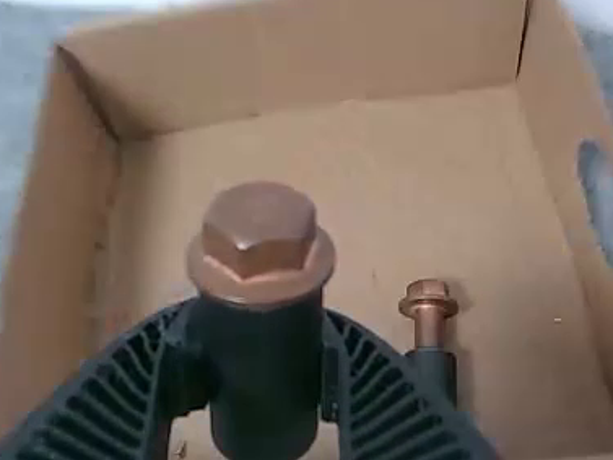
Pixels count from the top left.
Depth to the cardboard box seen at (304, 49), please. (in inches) Approximately 11.8 in.
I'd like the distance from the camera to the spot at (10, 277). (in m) Depth: 0.233 m.
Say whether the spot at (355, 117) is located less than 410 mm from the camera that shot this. yes
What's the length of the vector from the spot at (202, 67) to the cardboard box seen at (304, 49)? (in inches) Estimated: 1.7 in.
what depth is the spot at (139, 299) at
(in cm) Looks like 29.1 cm.
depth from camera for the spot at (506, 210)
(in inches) Approximately 11.5 in.
